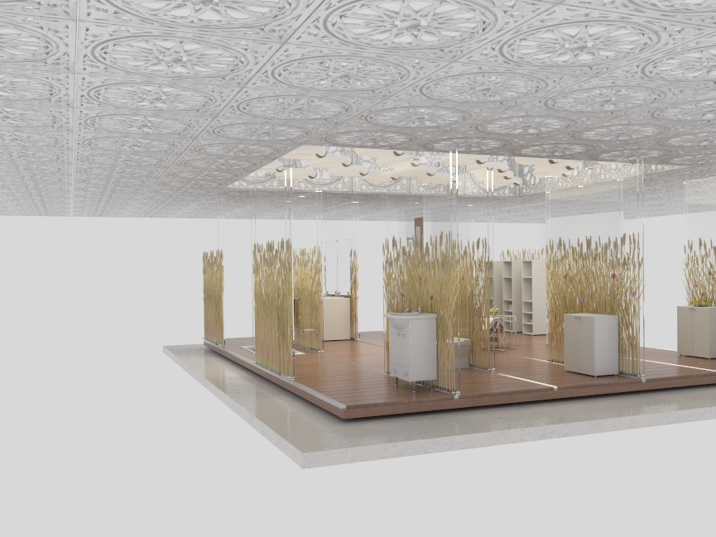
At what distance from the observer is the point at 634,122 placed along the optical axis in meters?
7.50

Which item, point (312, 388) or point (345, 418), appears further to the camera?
point (312, 388)

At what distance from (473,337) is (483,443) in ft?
10.2

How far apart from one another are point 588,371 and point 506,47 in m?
5.11

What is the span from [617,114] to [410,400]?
137 inches

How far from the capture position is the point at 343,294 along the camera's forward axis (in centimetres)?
1418

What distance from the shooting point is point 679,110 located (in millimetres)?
6919

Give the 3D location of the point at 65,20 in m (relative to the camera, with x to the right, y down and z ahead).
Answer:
(-1.69, -1.44, 4.32)

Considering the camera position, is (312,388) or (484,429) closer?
(484,429)

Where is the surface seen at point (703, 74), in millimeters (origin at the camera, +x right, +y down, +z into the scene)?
(2655, -1492, 5596)

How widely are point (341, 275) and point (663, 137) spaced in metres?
7.25

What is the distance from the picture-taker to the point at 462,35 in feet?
15.3

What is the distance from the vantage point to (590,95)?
6268mm

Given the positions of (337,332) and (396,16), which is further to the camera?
(337,332)

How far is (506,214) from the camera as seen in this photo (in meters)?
15.7

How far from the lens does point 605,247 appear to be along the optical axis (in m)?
9.06

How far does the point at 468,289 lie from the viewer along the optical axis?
9.74 meters

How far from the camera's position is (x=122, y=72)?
17.8 ft

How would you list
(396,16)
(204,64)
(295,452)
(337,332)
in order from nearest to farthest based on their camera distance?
1. (396,16)
2. (204,64)
3. (295,452)
4. (337,332)

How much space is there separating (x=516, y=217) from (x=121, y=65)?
36.8 ft

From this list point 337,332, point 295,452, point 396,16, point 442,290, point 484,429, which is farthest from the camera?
point 337,332

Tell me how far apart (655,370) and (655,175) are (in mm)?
3904

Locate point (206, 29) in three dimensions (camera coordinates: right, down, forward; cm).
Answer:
(-92, -145, 449)
